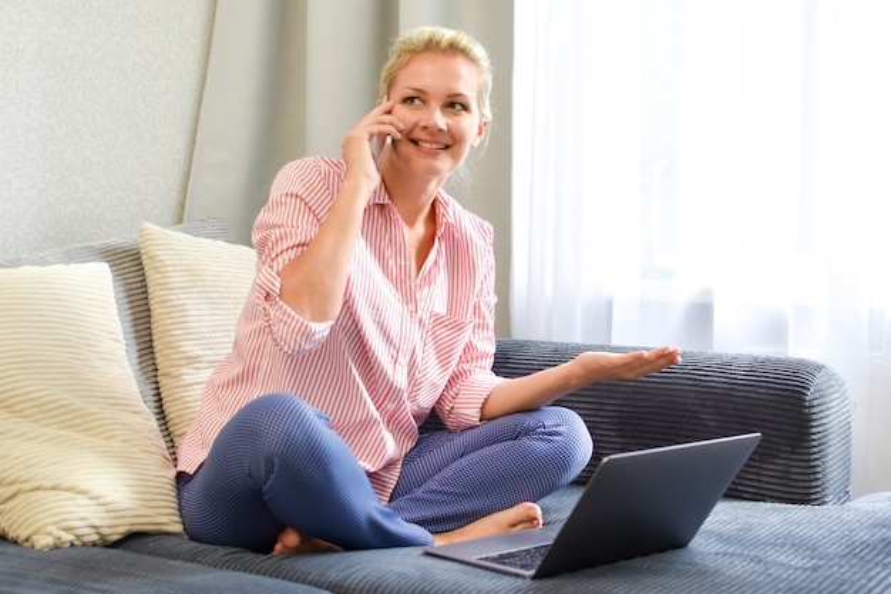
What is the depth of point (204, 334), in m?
2.156
